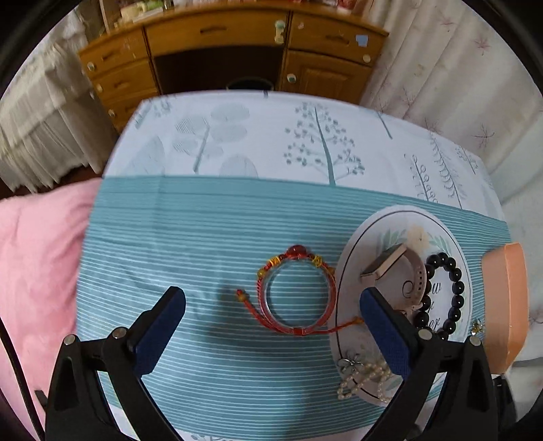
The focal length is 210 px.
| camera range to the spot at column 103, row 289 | 5.2 inches |
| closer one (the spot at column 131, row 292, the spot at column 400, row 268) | the spot at column 131, row 292 |
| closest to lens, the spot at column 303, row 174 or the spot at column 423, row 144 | the spot at column 303, row 174 |
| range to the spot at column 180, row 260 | 5.9 inches |
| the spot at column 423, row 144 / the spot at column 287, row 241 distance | 10.3 inches |
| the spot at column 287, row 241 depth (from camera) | 6.3 inches |
